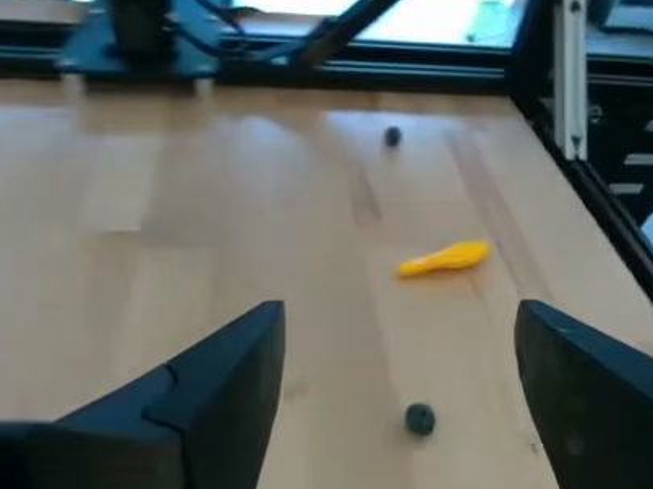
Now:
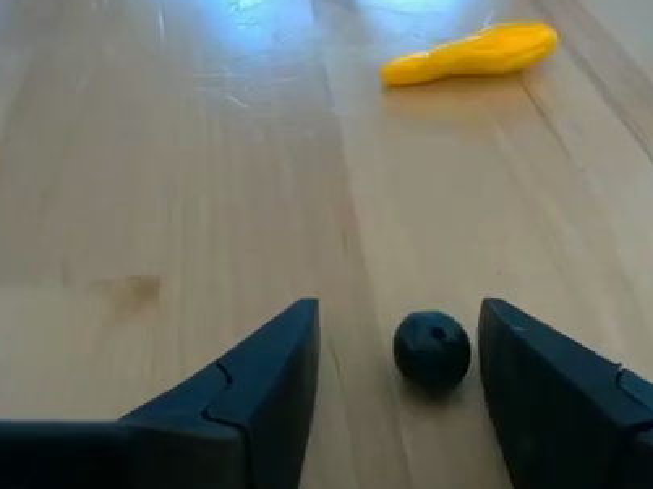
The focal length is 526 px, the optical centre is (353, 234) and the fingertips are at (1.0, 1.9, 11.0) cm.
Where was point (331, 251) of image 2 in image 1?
[375, 370]
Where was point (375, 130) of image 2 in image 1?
[394, 303]
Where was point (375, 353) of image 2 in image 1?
[395, 421]
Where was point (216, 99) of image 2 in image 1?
[316, 276]
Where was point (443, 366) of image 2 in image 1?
[425, 426]
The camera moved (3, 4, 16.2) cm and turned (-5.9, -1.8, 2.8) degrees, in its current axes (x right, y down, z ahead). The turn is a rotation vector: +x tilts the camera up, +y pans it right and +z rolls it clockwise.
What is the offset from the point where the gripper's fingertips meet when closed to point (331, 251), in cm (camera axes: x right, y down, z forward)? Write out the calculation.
Same point in image 1: (375, 370)
Lens distortion: small
Corrected for the turn = (375, 370) rotated by (5.9, 1.8, -2.8) degrees = (396, 312)
Parallax in x = 396 − 331 = 65 px
Pixels from centre = 396 − 353 = 43 px
Depth = (focal length × move right − pixels from centre × move ahead) / parallax = (526 × 3 − 43 × 16.2) / 65 = (1578 − 696.6) / 65 = 881.4 / 65 = 13.6 cm
Right of the camera = (x − centre x) × depth / focal length = (331 − 353) × 13.6 / 526 = -0.6 cm
Down from the camera = (y − centre y) × depth / focal length = (251 − 234) × 13.6 / 526 = 0.4 cm
From the fingertips = (right, down, depth) − fingertips = (-0.6, 0.4, 13.6) − (1.0, 1.9, 11.0) = (-1.6, -1.5, 2.6) cm
Between the fingers? no
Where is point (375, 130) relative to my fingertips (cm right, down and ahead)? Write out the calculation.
Same point in image 1: (394, 303)
Lens distortion: small
Corrected for the turn = (394, 303) rotated by (5.9, 1.8, -2.8) degrees = (412, 246)
Parallax in y = 246 − 130 = 116 px
Pixels from centre = 246 − 234 = 12 px
Depth = (focal length × move down − pixels from centre × move ahead) / parallax = (526 × 4 − 12 × 16.2) / 116 = (2104 − 194.4) / 116 = 1909.6 / 116 = 16.5 cm
Right of the camera = (x − centre x) × depth / focal length = (375 − 353) × 16.5 / 526 = 0.7 cm
Down from the camera = (y − centre y) × depth / focal length = (130 − 234) × 16.5 / 526 = -3.3 cm
From the fingertips = (right, down, depth) − fingertips = (0.7, -3.3, 16.5) − (1.0, 1.9, 11.0) = (-0.3, -5.2, 5.5) cm
Between the fingers? no
